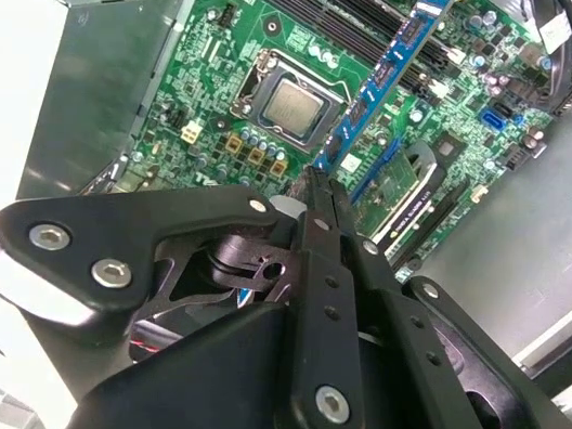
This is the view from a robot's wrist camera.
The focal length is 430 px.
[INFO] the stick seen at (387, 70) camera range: 18.0 cm
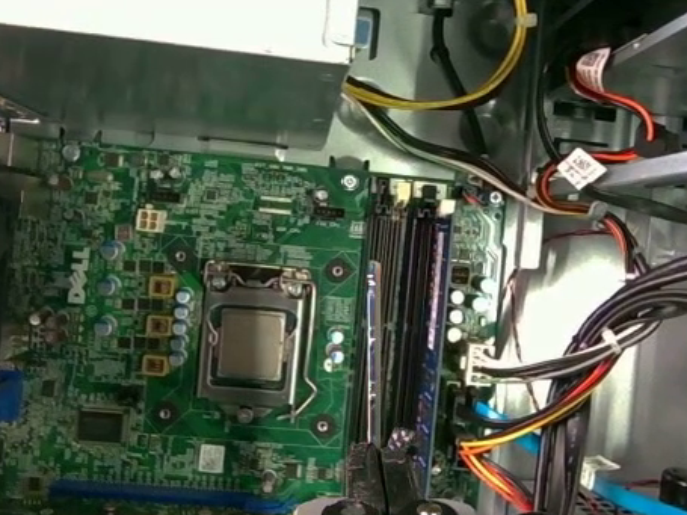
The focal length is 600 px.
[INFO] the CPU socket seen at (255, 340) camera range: 28.3 cm
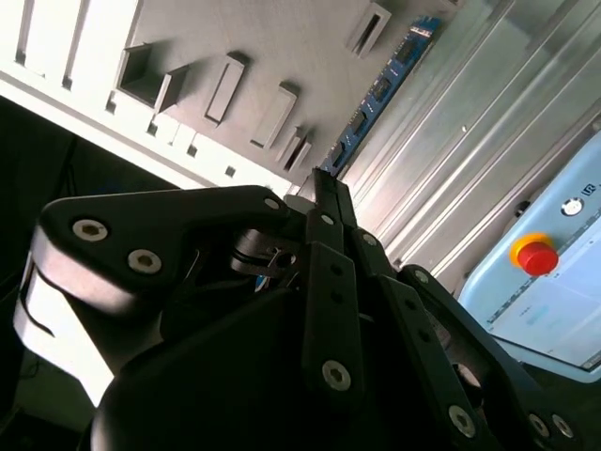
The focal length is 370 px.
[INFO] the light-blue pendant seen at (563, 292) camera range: 36.0 cm
